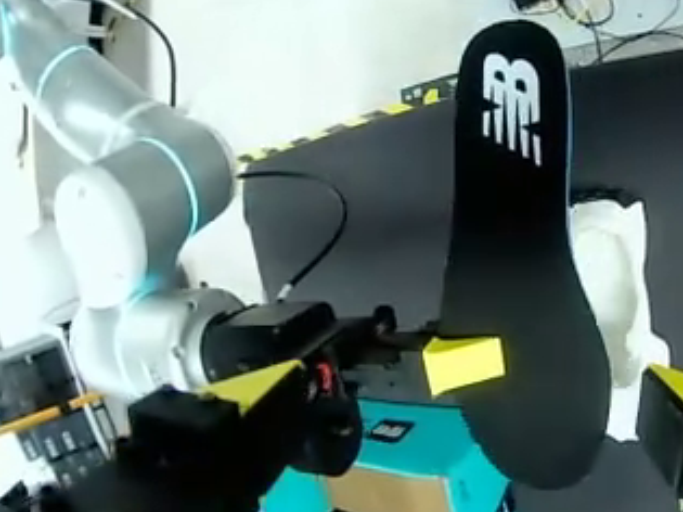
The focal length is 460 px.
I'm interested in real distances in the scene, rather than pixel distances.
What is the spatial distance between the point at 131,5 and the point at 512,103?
3.222 metres

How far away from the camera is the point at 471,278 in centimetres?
22.5

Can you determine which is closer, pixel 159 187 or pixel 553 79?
pixel 553 79

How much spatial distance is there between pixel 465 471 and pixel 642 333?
0.872 ft

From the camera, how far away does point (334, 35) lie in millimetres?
1526

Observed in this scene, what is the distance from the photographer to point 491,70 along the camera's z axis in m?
0.208

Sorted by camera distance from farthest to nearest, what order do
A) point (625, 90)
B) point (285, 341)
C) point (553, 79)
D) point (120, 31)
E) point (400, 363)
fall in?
point (120, 31) → point (625, 90) → point (285, 341) → point (400, 363) → point (553, 79)

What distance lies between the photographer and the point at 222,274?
7.262 ft

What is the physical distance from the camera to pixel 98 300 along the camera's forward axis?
12.80 inches

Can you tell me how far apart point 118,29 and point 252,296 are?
2131mm

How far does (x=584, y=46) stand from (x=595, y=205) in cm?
84.6

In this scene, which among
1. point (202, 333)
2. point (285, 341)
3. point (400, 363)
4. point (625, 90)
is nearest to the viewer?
point (400, 363)

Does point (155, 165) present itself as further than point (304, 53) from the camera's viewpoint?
No

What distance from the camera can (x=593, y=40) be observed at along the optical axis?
92.4 cm

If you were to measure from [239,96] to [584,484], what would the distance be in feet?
6.211

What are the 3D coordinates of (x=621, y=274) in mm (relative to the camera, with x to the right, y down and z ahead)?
(261, 22, 374)

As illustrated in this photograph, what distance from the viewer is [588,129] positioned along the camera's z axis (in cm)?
42.6

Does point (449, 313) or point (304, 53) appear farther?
point (304, 53)

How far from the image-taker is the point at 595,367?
0.650ft

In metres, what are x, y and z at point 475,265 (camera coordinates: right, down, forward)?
(0.067, 0.005, 0.223)

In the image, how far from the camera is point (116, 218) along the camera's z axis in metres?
0.291

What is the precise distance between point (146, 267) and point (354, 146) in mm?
384

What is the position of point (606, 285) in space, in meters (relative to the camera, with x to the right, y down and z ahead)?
(0.249, 0.033, 0.384)
